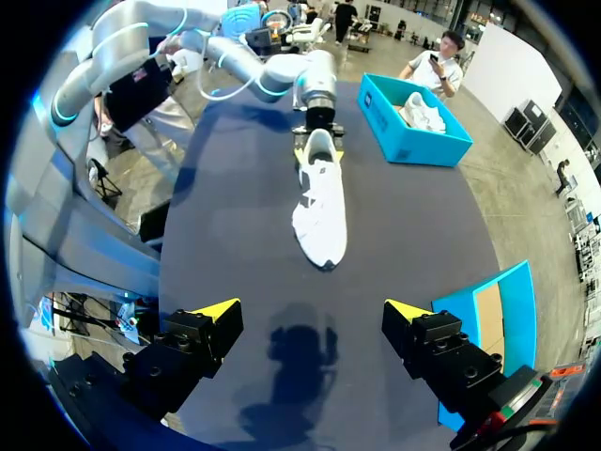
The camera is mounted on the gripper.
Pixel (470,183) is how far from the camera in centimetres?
Roughly 159.9 cm.
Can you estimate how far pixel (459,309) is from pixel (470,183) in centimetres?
Roughly 203.4 cm.
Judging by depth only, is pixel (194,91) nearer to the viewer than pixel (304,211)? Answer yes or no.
No.
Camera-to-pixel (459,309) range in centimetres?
Roughly 28.6 cm.
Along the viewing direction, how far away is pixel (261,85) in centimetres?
Roughly 44.1 cm.
